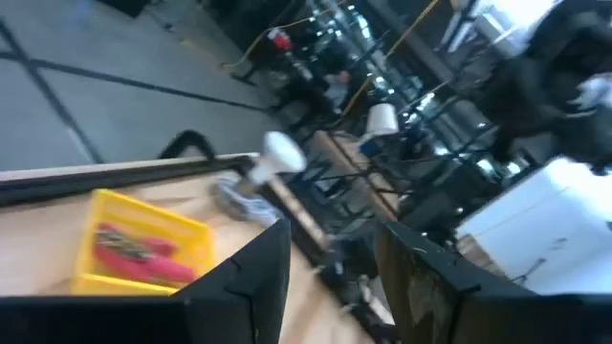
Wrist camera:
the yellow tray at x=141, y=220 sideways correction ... left: 22.1cm
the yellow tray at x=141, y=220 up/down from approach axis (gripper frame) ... down: 13.1cm
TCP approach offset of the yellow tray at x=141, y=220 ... 24.8cm
